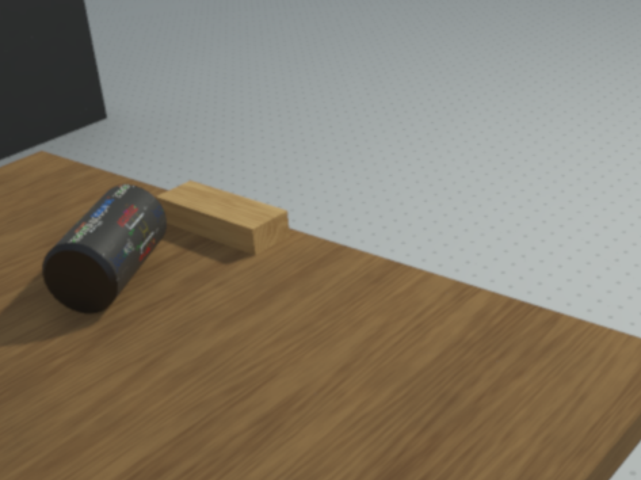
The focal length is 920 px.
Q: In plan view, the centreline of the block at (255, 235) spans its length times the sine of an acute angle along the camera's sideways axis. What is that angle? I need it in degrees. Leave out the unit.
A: 46
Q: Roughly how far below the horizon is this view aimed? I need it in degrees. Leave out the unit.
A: 27
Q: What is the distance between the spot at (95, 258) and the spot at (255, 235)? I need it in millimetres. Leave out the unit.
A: 154
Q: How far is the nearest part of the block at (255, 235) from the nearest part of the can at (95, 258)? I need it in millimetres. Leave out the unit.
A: 35
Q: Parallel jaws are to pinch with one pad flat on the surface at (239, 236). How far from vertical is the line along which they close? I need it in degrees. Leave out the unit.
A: 90
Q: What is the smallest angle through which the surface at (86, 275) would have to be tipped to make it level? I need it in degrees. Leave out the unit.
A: 90
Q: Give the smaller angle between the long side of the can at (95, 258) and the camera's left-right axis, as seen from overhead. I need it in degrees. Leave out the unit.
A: 78
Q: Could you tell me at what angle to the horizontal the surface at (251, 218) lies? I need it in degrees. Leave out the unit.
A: 0
